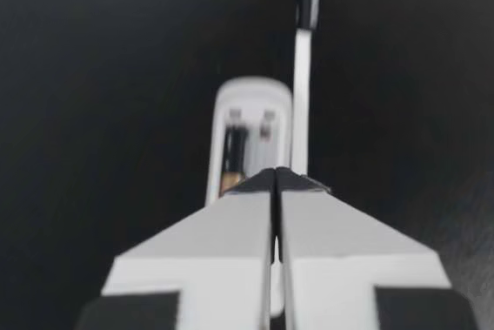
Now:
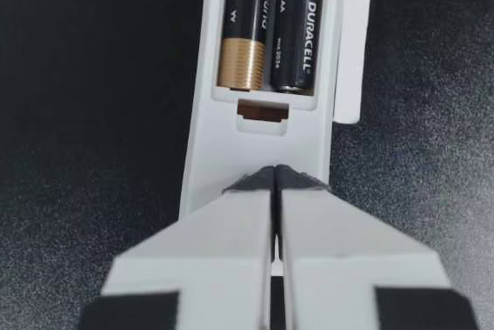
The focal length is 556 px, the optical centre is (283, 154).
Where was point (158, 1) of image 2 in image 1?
[186, 167]
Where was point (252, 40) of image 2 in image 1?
[237, 175]
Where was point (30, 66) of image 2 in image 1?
[112, 204]
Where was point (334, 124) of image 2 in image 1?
hidden
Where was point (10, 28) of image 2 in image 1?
[102, 185]
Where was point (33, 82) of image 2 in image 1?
[113, 213]
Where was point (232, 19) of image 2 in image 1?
[226, 166]
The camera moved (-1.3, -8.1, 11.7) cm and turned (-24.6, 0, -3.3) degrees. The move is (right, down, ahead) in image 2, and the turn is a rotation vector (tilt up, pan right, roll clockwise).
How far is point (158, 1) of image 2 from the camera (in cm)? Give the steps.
Match in image 1: (186, 167)
Lens distortion: small
Without the rotation = (186, 167) rotated by (24.6, 0, 3.3) degrees = (184, -91)
Shift in y = -91 - 1 = -92 px
Pixels from centre = -91 - 154 = -245 px
Depth = (focal length * move down - pixels from centre * move ahead) / shift = (556 * (-8.1) - (-245) * 11.7) / (-92) = (-4503.6 - (-2866.5)) / (-92) = -1637.1 / (-92) = 17.8 cm
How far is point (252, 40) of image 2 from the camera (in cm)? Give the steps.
Match in image 1: (237, 175)
Lens distortion: small
Without the rotation = (237, 175) rotated by (24.6, 0, 3.3) degrees = (239, -79)
Shift in y = -79 - 40 = -119 px
Pixels from centre = -79 - 154 = -233 px
Depth = (focal length * move down - pixels from centre * move ahead) / shift = (556 * (-8.1) - (-233) * 11.7) / (-119) = (-4503.6 - (-2726.1)) / (-119) = -1777.5 / (-119) = 14.9 cm
